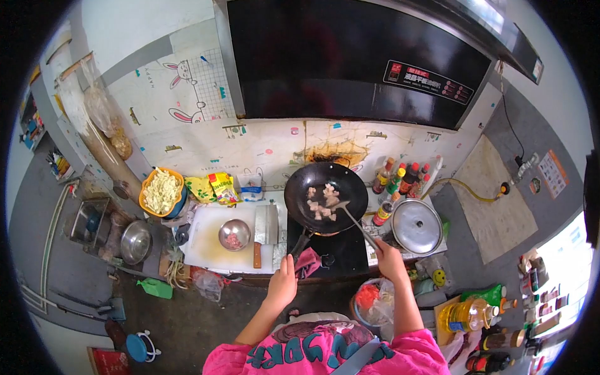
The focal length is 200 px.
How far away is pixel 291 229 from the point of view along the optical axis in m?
0.80

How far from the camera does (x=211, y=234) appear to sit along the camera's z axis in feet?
2.78

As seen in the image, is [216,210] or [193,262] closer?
[193,262]

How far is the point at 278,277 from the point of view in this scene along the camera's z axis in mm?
475

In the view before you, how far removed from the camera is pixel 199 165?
82.8 centimetres

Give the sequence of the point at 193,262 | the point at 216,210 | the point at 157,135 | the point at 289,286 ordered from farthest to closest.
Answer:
the point at 216,210 > the point at 193,262 > the point at 157,135 > the point at 289,286

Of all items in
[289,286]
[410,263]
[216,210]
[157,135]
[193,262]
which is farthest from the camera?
[410,263]

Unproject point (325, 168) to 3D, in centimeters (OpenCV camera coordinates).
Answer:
(10.8, -8.1, 82.5)

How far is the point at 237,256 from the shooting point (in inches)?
31.14

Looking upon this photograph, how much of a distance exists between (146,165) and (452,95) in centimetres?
141.8

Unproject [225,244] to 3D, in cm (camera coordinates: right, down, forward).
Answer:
(-33.9, 25.3, 80.5)

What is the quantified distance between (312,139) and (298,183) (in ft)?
0.61

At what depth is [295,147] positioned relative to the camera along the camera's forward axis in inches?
31.13

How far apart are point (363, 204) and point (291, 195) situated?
0.863ft

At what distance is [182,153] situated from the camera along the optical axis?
0.76 m

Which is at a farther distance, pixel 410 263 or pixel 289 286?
pixel 410 263

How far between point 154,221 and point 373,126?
1.69m

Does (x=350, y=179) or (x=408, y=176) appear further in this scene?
(x=408, y=176)

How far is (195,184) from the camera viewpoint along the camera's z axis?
0.86 metres

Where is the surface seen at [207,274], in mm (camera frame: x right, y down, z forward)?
(-685, 631, 1208)

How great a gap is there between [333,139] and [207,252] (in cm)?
76.1

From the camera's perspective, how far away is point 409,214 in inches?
31.75

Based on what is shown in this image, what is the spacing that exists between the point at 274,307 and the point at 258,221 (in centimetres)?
52.1
